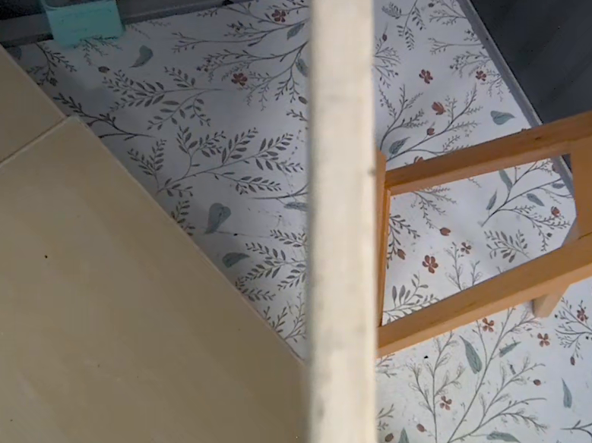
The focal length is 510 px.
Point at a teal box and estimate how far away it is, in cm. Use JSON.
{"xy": [77, 1], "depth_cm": 45.0}
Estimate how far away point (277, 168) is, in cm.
48.5
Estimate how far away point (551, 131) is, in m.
0.33
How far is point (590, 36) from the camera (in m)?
0.57
